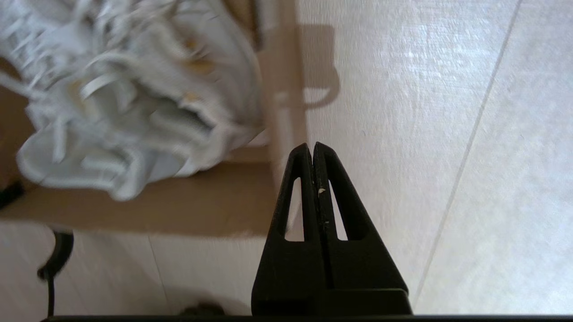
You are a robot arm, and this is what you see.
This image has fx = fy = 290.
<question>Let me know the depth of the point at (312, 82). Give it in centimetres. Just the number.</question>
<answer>29.1</answer>
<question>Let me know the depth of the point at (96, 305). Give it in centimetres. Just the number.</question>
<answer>60.1</answer>
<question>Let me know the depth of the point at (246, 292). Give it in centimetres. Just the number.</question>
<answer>49.4</answer>
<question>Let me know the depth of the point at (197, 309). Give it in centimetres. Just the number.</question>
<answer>53.6</answer>
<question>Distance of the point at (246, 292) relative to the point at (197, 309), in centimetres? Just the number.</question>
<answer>11.9</answer>
